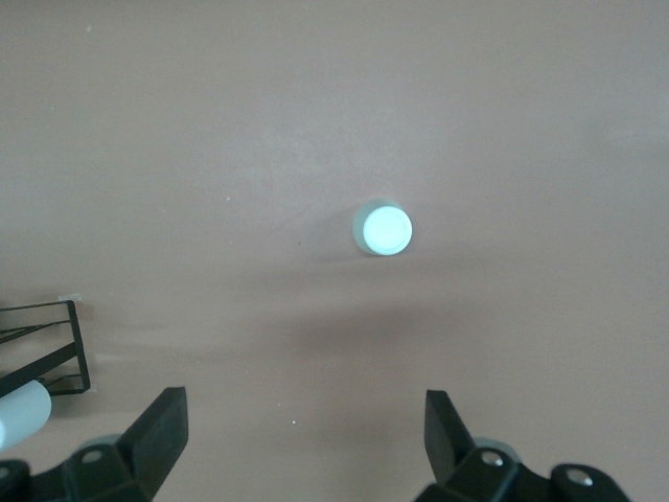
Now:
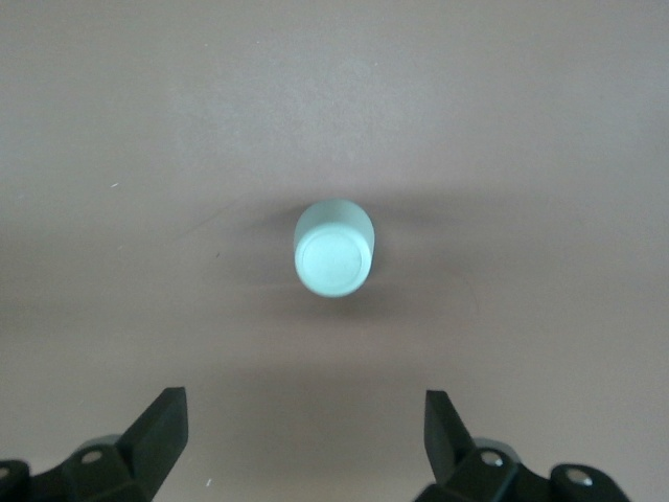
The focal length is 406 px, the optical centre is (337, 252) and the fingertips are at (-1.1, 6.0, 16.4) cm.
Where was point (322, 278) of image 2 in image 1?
[381, 242]
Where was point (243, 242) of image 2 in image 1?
[317, 232]
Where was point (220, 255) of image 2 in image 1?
[300, 243]
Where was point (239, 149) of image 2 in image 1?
[313, 169]
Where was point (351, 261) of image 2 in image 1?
[400, 230]
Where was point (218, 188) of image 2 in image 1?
[299, 196]
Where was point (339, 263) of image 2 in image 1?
[392, 232]
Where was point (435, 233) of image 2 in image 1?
[451, 218]
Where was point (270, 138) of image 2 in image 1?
[334, 160]
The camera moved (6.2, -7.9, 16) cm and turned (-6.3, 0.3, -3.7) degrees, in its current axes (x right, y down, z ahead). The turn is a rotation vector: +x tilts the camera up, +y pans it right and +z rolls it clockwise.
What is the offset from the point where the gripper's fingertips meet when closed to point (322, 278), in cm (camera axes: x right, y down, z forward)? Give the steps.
Match in image 1: (381, 242)
Lens distortion: small
Without the rotation = (381, 242) rotated by (6.3, -0.3, 3.7) degrees = (381, 200)
Disparity in y = 200 - 278 = -78 px
Pixels from centre = 200 - 252 = -52 px
Depth = (focal length * move down - pixels from centre * move ahead) / disparity = (406 * (-7.9) - (-52) * 16) / (-78) = (-3207.4 - (-832)) / (-78) = -2375.4 / (-78) = 30.5 cm
Right of the camera = (x - centre x) * depth / focal length = (322 - 337) * 30.5 / 406 = -1.1 cm
Down from the camera = (y - centre y) * depth / focal length = (278 - 252) * 30.5 / 406 = 2.0 cm
From the fingertips = (right, down, depth) - fingertips = (-1.1, 2.0, 30.5) - (-1.1, 6.0, 16.4) = (0.0, -4.0, 14.1) cm
Between the fingers? no
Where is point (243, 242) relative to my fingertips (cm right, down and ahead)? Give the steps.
Match in image 1: (317, 232)
Lens distortion: small
Without the rotation = (317, 232) rotated by (6.3, -0.3, 3.7) degrees = (317, 186)
Disparity in x = 317 - 243 = 74 px
Pixels from centre = 317 - 337 = -20 px
Depth = (focal length * move right - pixels from centre * move ahead) / disparity = (406 * 6.2 - (-20) * 16) / 74 = (2517.2 - (-320)) / 74 = 2837.2 / 74 = 38.3 cm
Right of the camera = (x - centre x) * depth / focal length = (243 - 337) * 38.3 / 406 = -8.9 cm
Down from the camera = (y - centre y) * depth / focal length = (242 - 252) * 38.3 / 406 = -0.9 cm
From the fingertips = (right, down, depth) - fingertips = (-8.9, -0.9, 38.3) - (-1.1, 6.0, 16.4) = (-7.8, -6.9, 21.9) cm
Between the fingers? no
